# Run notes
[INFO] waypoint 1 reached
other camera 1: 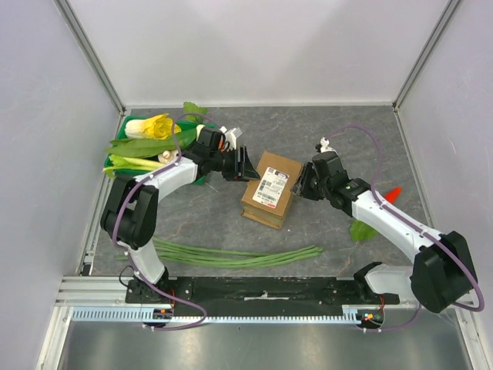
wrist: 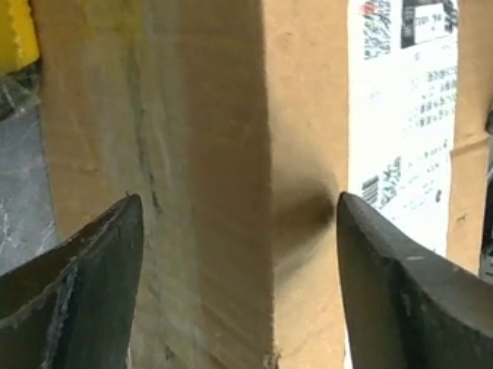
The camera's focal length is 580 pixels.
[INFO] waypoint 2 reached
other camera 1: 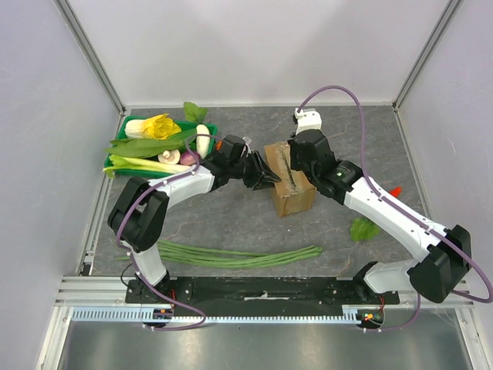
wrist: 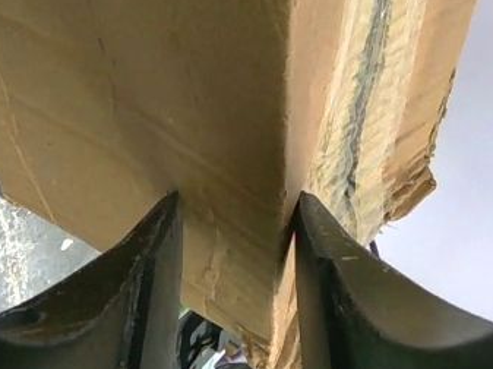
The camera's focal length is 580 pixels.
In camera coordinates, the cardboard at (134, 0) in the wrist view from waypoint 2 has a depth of 4.3 inches.
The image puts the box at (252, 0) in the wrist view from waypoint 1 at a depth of 4.6 inches.
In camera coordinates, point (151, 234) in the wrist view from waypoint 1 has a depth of 6.9 inches.
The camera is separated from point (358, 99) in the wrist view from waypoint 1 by 6.0 inches.
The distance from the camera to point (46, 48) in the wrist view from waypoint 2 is 5.5 inches.
